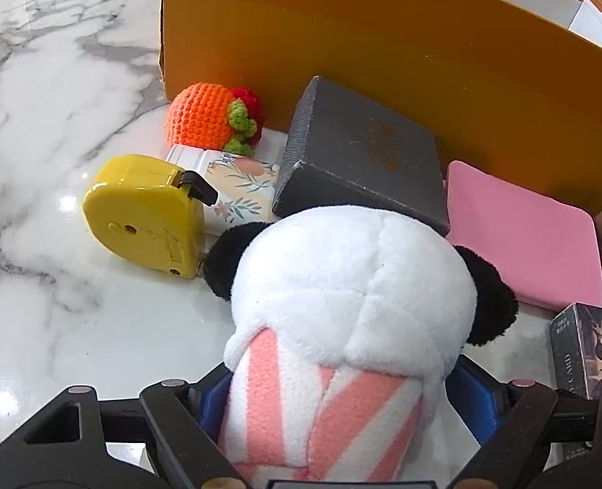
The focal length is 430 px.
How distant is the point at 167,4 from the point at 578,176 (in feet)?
0.804

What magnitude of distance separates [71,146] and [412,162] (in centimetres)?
18.7

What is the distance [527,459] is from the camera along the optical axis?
0.062 metres

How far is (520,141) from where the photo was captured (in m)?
0.204

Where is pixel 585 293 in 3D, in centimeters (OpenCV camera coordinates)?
(14.2, 2.4, 18.2)

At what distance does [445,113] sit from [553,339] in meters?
0.127

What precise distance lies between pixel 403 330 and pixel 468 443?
0.089 meters

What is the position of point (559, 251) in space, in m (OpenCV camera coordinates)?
(0.132, 0.002, 0.192)

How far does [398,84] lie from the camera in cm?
20.0

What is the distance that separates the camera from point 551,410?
0.254ft

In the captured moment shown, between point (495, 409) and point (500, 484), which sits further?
point (495, 409)

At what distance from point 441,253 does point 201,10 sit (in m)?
0.170

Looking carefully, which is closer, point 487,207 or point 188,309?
point 188,309

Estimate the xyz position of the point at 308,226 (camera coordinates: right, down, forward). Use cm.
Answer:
(0.2, -0.5, 12.2)

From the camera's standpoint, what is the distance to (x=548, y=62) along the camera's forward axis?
0.165m

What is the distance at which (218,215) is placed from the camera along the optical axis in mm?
173

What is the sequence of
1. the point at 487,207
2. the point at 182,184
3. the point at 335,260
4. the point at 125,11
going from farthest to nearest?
the point at 125,11 → the point at 487,207 → the point at 182,184 → the point at 335,260

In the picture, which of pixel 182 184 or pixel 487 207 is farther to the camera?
pixel 487 207

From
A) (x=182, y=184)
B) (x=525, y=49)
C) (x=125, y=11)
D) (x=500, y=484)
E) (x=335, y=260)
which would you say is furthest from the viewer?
(x=125, y=11)

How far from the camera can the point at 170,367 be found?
0.513 feet

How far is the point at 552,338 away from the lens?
0.182m

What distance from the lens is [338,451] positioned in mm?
92

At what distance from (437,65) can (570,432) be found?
168 millimetres
